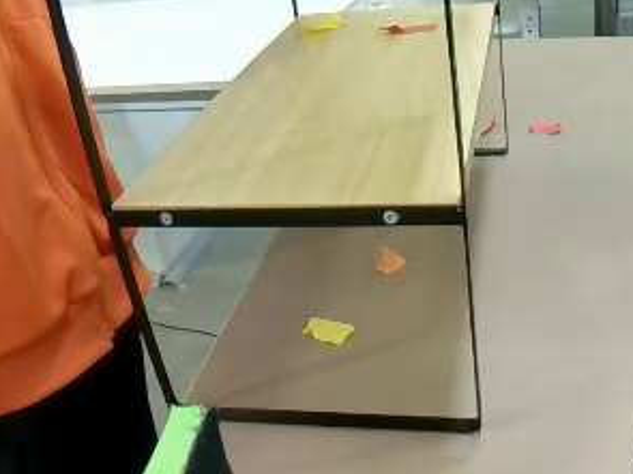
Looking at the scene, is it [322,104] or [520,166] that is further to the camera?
[520,166]

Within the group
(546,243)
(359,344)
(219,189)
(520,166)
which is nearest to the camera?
(219,189)

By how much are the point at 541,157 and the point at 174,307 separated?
1.605m

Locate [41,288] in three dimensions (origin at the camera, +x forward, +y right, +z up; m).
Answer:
(0.631, -0.232, -0.046)

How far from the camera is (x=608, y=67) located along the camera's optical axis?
0.965 metres

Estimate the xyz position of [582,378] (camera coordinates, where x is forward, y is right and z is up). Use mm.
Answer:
(487, 174, -95)

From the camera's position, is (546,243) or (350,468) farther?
(546,243)

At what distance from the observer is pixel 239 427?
1.631 ft

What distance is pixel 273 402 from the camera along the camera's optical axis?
0.515m

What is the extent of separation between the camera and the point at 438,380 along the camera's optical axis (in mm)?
509

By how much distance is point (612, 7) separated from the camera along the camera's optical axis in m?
2.051

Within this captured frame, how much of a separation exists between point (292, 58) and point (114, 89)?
65.2 centimetres

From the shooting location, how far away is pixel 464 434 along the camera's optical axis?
1.525 feet

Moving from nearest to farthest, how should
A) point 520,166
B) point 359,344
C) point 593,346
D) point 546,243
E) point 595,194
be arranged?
point 593,346, point 359,344, point 546,243, point 595,194, point 520,166

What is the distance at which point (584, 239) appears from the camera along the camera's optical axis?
0.627 metres

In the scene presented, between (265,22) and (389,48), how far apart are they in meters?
0.828

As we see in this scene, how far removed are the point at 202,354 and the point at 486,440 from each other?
1530mm

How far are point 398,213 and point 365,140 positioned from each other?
0.298 ft

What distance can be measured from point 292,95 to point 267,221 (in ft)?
0.555

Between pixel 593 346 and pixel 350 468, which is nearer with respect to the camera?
pixel 350 468

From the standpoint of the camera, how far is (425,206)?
0.387 metres

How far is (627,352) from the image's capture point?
0.498 m

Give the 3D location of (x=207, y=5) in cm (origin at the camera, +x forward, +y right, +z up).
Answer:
(159.9, -23.8, 49.1)
